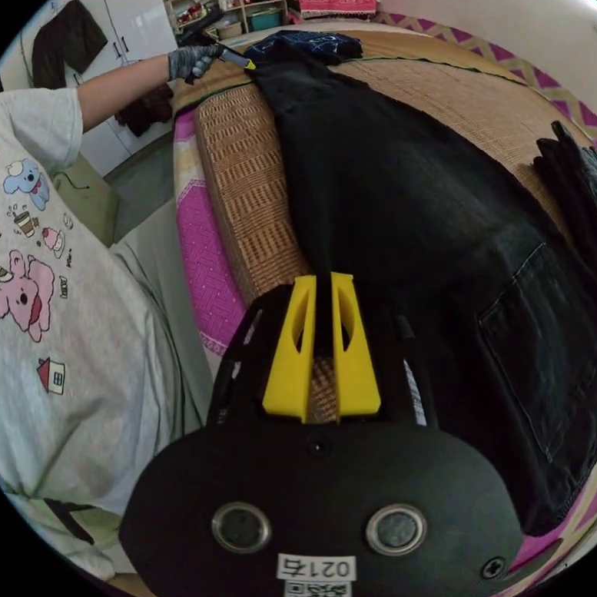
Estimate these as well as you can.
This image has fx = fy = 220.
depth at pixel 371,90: 0.307m
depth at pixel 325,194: 0.225m
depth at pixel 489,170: 0.205m
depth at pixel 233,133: 0.316m
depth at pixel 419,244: 0.186m
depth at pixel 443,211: 0.194m
